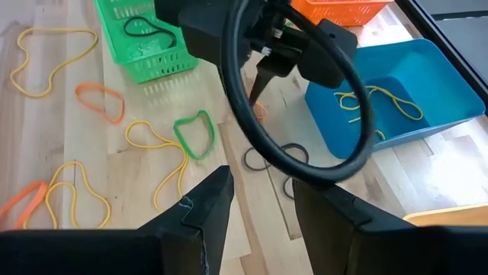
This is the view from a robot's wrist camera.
If x were measured rightward from the left edge, which of the orange basket @ [349, 12] and the image centre would have the higher x, the object or the centre?
The object.
To spot the blue basket @ [406, 67] near the beginning of an edge-to-edge sweep of the photo, should the sweep begin at the right or left edge?
Right.
